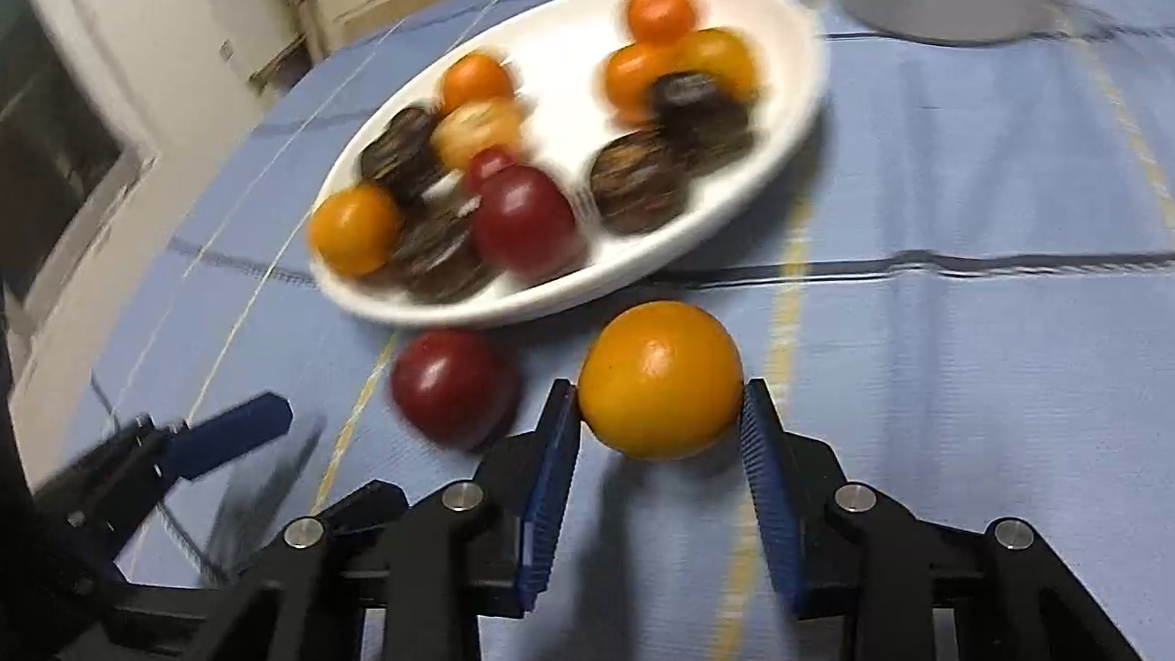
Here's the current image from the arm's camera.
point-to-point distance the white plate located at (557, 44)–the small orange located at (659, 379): 0.28 metres.
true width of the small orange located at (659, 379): 0.04 metres.
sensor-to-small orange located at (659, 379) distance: 0.11 metres.
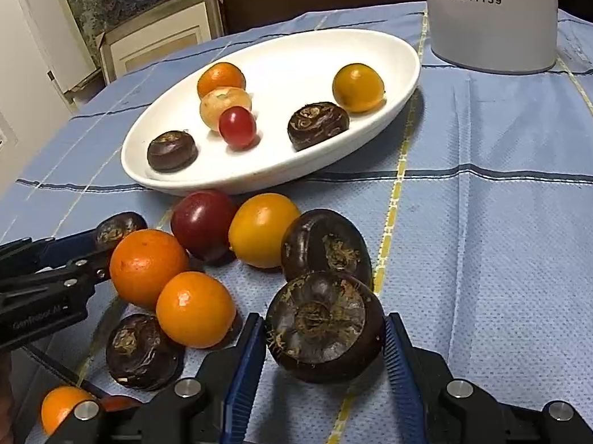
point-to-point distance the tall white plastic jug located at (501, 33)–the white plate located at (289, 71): 0.21 metres.
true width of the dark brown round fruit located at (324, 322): 0.04 metres.
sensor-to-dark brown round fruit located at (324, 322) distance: 0.11 metres.
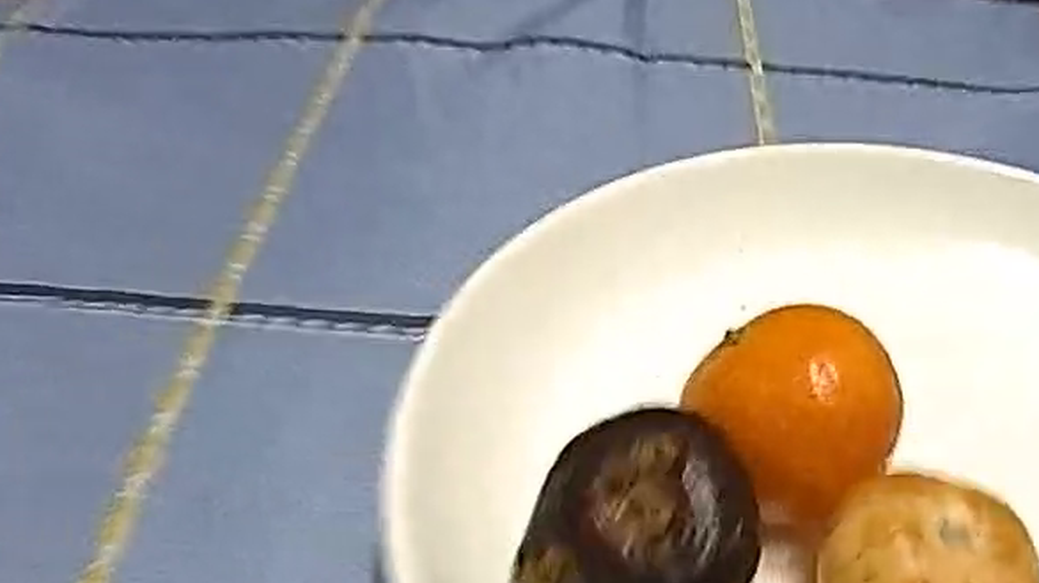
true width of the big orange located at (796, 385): 0.04 metres.
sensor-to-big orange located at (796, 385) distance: 0.21 metres.
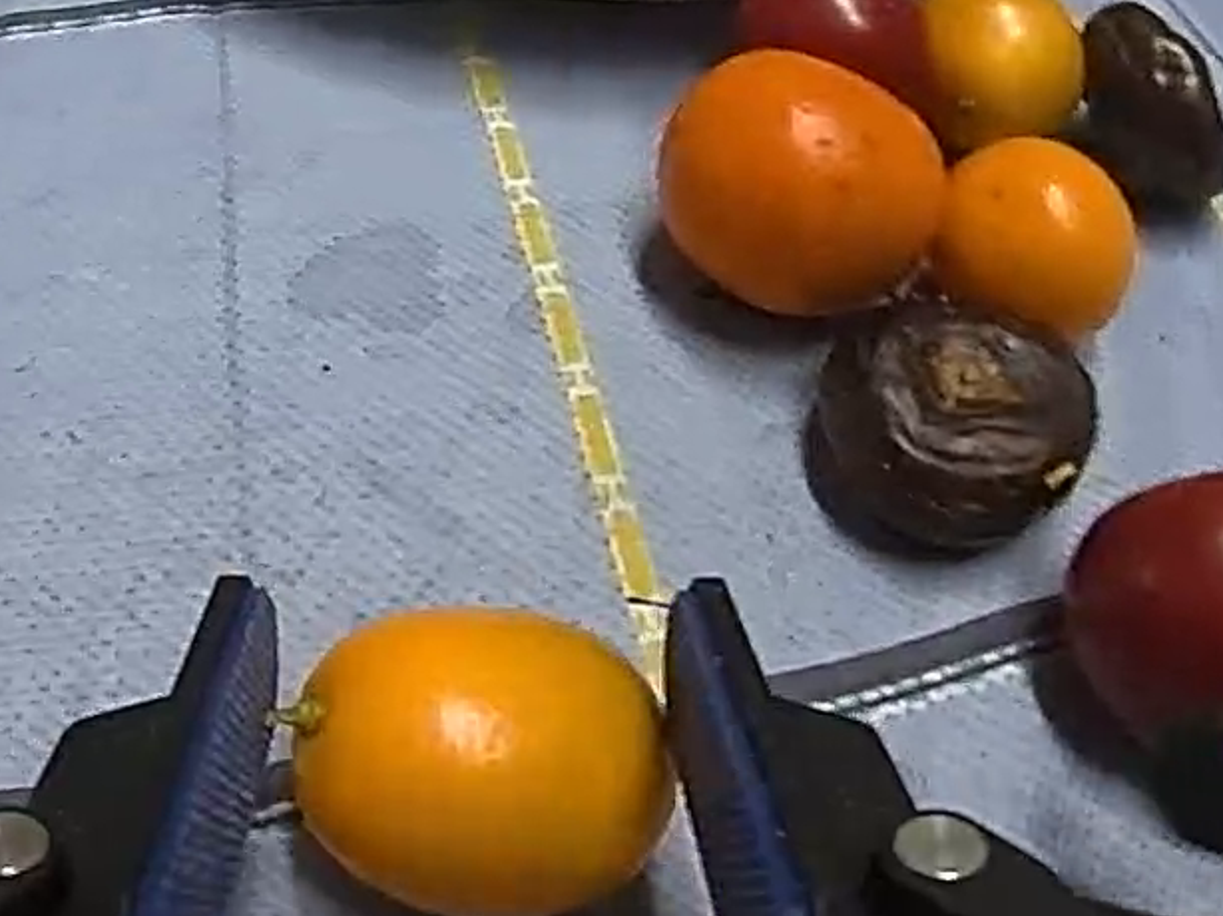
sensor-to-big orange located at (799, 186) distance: 0.17 metres.
